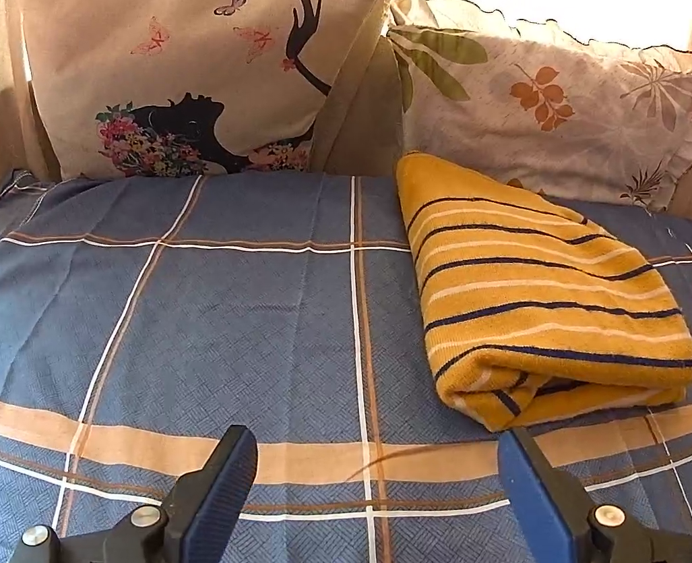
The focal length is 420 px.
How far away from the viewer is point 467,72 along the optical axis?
403 mm

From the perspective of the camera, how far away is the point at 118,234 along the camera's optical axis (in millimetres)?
371

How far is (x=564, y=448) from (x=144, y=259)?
364mm

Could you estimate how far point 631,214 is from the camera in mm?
472

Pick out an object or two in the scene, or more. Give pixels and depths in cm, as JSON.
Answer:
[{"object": "blue plaid bedspread", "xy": [219, 307], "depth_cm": 30.4}, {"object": "leaf-print pillow", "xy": [555, 98], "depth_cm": 40.3}]

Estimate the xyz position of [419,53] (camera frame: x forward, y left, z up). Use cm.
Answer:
(40.0, -7.5, 25.1)

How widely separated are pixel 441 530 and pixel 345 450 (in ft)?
0.22

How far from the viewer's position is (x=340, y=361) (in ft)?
0.87

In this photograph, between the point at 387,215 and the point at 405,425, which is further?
the point at 387,215

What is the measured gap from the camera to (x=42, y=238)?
0.35m

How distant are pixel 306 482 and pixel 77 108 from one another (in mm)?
425

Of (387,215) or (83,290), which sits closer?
(83,290)

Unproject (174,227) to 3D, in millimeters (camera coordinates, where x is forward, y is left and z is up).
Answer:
(384, 170, 55)

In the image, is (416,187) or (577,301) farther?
(416,187)

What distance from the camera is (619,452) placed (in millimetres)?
210

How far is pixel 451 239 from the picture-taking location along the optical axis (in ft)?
0.97

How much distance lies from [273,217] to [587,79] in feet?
1.29

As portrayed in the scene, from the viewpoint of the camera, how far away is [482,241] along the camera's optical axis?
289mm
